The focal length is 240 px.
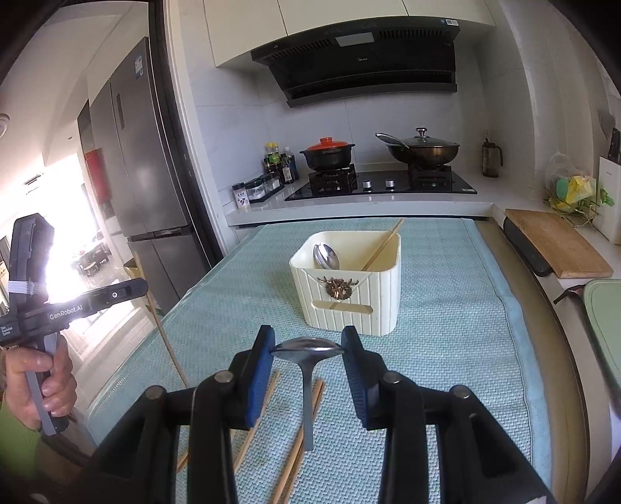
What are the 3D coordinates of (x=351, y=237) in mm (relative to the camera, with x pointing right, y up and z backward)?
(80, 57, -421)

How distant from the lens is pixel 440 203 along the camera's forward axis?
64.7cm

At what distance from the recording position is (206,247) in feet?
3.33

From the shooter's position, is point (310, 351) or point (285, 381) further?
point (285, 381)

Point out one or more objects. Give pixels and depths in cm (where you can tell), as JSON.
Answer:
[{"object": "red-lidded pot", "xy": [328, 153], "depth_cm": 91.3}, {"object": "cutting board", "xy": [559, 248]}, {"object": "metal spoon", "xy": [308, 347], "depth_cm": 10.5}, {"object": "lidded wok", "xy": [421, 149], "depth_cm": 72.2}, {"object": "fridge", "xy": [136, 175], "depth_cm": 96.0}, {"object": "teal woven cloth", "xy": [446, 330], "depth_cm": 33.4}]

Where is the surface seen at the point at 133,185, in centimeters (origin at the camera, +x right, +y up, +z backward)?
(-96.4, 46.2, -101.5)

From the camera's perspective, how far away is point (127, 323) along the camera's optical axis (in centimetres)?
209.7

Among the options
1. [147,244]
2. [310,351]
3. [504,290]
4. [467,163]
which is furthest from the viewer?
[147,244]

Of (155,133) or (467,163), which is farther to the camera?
(467,163)

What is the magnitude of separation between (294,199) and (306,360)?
2.910 feet

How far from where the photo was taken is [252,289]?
55.2 centimetres

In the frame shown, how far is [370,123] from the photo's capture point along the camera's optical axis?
1059mm

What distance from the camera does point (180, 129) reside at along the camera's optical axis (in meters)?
0.72

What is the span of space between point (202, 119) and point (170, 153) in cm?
19.3

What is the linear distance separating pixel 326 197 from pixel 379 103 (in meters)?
0.67

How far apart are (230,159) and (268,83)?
60.5 cm

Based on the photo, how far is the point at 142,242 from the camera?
1258mm

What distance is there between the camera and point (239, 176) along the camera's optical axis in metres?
1.04
